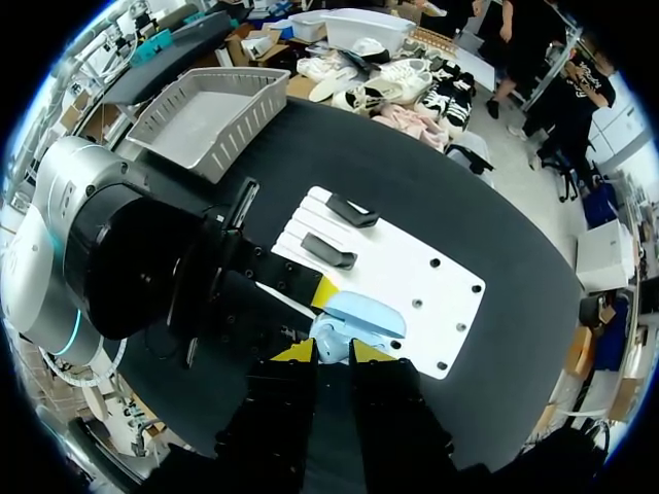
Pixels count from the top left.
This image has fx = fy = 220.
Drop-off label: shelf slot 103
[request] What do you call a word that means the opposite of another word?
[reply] An antonym
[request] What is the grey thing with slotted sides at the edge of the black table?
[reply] A plastic bin
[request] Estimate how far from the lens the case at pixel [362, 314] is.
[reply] Approximately 10.6 cm.
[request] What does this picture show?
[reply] A wide-angle view of a robot workspace, with a gripper at a light blue object on a white board on a black table, and shoes, a grey bin and people in the background.
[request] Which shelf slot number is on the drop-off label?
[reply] Slot 103
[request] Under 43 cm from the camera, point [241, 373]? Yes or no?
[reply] Yes.
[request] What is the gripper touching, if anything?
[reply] The yellow-tipped gripper is at a light blue object on the white board.
